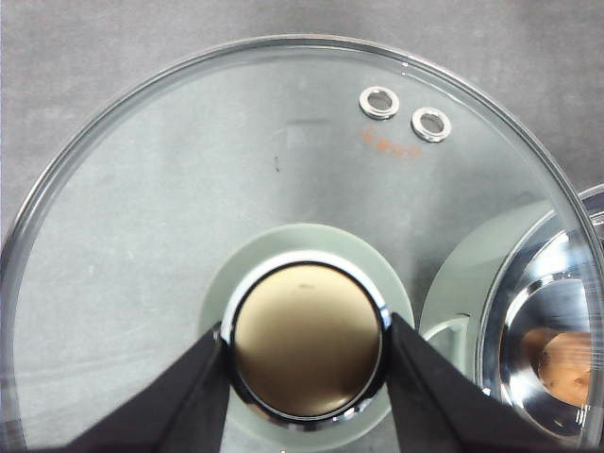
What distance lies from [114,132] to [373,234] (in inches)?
11.02

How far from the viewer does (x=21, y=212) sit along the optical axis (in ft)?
0.543

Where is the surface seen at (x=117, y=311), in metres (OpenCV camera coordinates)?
(-0.170, 0.074, 0.373)

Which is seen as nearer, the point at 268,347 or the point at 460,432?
the point at 460,432

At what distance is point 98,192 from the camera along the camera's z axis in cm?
38.3

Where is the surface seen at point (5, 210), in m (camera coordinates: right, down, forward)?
(-0.290, -0.014, 0.403)

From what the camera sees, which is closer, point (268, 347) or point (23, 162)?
point (268, 347)

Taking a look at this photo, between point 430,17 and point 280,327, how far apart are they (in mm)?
421

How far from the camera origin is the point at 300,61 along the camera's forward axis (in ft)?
0.593

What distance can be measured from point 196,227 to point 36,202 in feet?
0.745

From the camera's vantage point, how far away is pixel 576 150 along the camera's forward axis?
41.1 centimetres

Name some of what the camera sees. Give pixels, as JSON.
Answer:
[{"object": "glass lid", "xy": [284, 198]}]

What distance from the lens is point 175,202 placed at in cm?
40.2

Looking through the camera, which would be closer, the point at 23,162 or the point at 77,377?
the point at 77,377

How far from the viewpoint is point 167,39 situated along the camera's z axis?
43.1 cm

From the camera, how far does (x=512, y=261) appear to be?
23.0cm

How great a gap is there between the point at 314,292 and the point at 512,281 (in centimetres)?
16.4

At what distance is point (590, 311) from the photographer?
0.576ft
